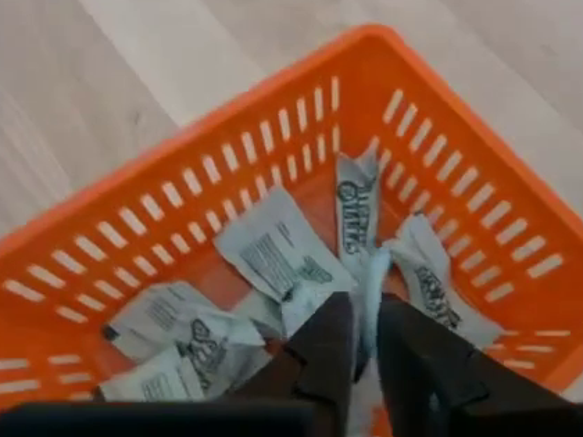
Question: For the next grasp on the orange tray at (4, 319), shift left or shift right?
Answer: Left

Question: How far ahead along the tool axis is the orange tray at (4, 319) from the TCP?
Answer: Approx. 0.011 m

